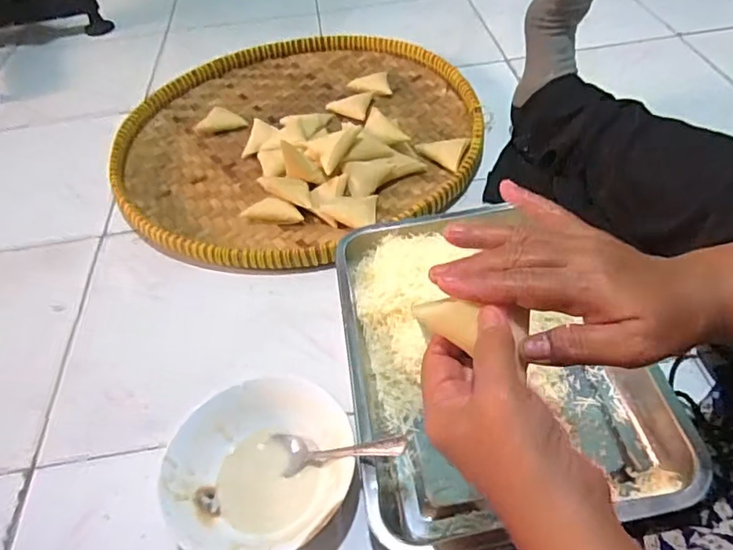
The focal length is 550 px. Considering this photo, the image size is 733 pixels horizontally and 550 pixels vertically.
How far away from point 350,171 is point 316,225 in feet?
0.269

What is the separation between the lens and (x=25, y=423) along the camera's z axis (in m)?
0.539

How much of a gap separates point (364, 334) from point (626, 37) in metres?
0.776

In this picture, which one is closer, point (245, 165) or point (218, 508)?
point (218, 508)

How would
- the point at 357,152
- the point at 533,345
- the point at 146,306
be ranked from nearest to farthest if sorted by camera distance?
the point at 533,345 < the point at 146,306 < the point at 357,152

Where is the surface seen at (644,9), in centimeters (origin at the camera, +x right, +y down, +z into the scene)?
(51.6, -49.1, 98.6)

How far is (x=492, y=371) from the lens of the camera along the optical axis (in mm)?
266

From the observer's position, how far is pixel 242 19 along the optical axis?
45.68 inches

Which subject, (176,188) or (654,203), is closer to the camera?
(654,203)

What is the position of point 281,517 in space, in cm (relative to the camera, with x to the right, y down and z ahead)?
(-6.6, 19.0, 43.4)

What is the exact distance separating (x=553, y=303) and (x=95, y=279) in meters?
0.539

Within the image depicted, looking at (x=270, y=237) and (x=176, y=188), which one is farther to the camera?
(x=176, y=188)

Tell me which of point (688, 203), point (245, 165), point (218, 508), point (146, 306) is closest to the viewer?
point (218, 508)

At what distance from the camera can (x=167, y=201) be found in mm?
730

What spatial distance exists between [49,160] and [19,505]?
1.697 ft

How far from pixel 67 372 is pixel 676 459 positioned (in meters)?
0.561

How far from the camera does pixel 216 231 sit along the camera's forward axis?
2.271 feet

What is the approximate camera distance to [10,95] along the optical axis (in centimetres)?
100.9

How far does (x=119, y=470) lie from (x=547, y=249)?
411mm

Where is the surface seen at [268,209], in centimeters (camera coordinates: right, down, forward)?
(-12.0, -8.1, 68.1)

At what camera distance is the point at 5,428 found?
0.537 m

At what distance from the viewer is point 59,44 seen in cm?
116.4

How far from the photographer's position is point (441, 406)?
0.278m
